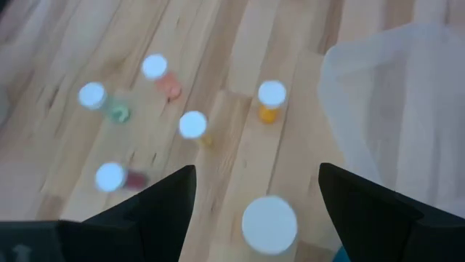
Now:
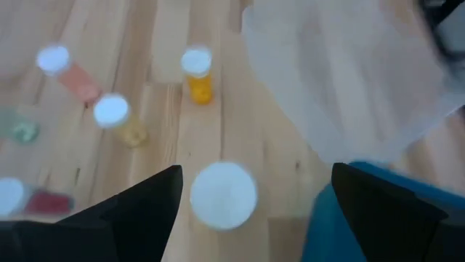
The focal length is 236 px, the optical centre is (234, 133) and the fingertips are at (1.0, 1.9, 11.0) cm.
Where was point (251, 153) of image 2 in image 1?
[298, 181]
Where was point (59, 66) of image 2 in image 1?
[158, 74]
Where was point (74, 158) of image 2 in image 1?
[153, 144]
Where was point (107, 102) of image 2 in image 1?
[189, 116]
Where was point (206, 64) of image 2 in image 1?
[280, 99]
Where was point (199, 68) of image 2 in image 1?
[272, 101]
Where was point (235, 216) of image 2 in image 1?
[276, 243]
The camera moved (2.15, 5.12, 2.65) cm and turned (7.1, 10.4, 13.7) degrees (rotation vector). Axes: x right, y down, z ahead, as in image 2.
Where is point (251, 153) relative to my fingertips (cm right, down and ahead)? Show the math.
In image 1: (298, 181)
Lens distortion: small
Without the rotation = (298, 181) rotated by (-7.1, -10.4, -13.7) degrees = (268, 198)
Shift in y = 198 - 153 = 45 px
Pixels from centre = 198 - 133 = 65 px
Depth = (focal length * move down - pixels from centre * move ahead) / shift = (236 * 5.12 - 65 * 2.65) / 45 = (1208.32 - 172.25) / 45 = 1036.07 / 45 = 23.0 cm
Right of the camera = (x - centre x) * depth / focal length = (251 - 234) * 23.0 / 236 = 1.7 cm
Down from the camera = (y - centre y) * depth / focal length = (153 - 133) * 23.0 / 236 = 1.9 cm
From the fingertips = (right, down, depth) - fingertips = (1.7, 1.9, 23.0) - (1.0, 1.9, 11.0) = (0.7, 0.0, 12.0) cm
Would closing now pinch that exact spot? no
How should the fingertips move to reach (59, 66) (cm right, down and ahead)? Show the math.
In image 1: (158, 74)
Lens distortion: small
Without the rotation = (158, 74) rotated by (-7.1, -10.4, -13.7) degrees = (100, 127)
Shift in y = 127 - 66 = 61 px
Pixels from centre = 127 - 133 = -6 px
Depth = (focal length * move down - pixels from centre * move ahead) / shift = (236 * 5.12 - (-6) * 2.65) / 61 = (1208.32 - (-15.9)) / 61 = 1224.22 / 61 = 20.1 cm
Right of the camera ~ -15.1 cm
Down from the camera ~ -5.8 cm
From the fingertips = (right, down, depth) - fingertips = (-15.1, -5.8, 20.1) - (1.0, 1.9, 11.0) = (-16.1, -7.7, 9.1) cm
Would closing now pinch that exact spot? no
